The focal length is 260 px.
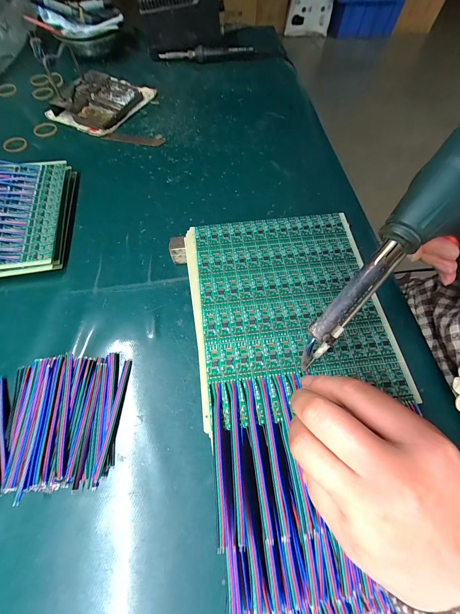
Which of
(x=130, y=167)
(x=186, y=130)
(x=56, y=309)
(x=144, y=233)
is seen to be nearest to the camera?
(x=56, y=309)

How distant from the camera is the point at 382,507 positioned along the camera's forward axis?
0.112m

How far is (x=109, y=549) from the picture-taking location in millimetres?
187

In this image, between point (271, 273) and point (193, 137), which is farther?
point (193, 137)

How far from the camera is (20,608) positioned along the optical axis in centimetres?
17.5

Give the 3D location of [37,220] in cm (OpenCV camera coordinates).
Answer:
(-22.4, -10.0, 30.0)

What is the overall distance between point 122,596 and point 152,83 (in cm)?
69.9

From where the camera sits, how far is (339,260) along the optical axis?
25.5cm

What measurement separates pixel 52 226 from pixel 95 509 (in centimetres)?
28.5

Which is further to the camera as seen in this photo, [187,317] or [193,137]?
[193,137]

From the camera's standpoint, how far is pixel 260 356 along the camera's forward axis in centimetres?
21.2

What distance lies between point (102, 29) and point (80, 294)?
54.2cm

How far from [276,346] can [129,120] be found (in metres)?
0.454

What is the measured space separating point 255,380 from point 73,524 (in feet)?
0.565

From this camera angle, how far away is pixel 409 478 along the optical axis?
111mm

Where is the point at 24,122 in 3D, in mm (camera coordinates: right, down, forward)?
(-438, -393, 552)

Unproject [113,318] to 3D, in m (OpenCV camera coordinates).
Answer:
(-0.122, 0.012, 0.270)

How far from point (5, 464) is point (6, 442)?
18mm

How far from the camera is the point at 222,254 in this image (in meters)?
0.257

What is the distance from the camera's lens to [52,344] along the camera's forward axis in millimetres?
255

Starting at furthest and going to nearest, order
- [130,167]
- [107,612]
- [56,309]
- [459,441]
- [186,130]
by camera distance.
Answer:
[186,130] → [130,167] → [56,309] → [459,441] → [107,612]

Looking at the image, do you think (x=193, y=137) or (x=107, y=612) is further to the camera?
(x=193, y=137)

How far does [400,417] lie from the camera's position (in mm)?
130
